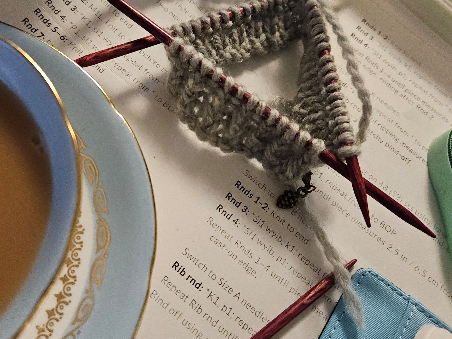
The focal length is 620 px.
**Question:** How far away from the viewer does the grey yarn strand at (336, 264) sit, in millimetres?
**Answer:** 211 millimetres

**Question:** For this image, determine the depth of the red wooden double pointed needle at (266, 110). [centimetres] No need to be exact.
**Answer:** 21 centimetres

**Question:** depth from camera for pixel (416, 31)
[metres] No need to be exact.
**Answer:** 0.25 metres

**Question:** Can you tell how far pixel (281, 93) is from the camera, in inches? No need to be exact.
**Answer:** 9 inches

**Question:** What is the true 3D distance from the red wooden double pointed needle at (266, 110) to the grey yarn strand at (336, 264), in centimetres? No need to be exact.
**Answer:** 6 centimetres

